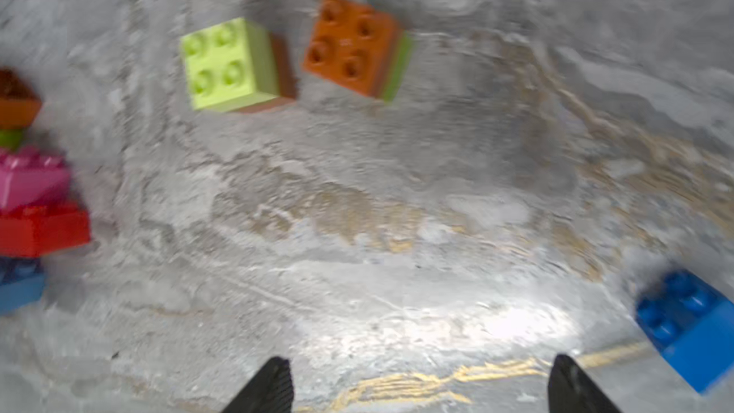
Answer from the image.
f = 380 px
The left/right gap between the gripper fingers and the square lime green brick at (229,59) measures 8.7 centimeters left.
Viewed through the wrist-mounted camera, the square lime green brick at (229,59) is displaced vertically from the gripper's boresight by 5.1 centimeters up.
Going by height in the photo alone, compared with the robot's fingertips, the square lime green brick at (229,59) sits higher.
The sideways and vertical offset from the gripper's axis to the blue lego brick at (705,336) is 10.4 centimeters right and 2.9 centimeters down.
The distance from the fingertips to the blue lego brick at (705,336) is 11.5 centimeters.
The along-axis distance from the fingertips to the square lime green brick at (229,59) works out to 10.6 centimeters.
